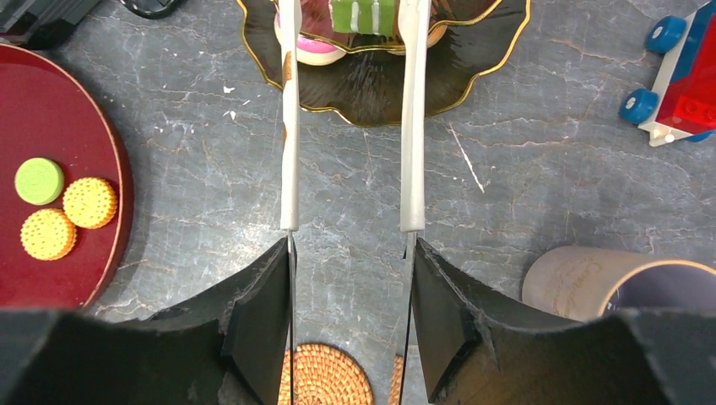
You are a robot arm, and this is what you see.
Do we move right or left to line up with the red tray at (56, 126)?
left
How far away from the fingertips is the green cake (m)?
about 0.124 m
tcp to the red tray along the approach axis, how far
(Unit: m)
about 0.200 m
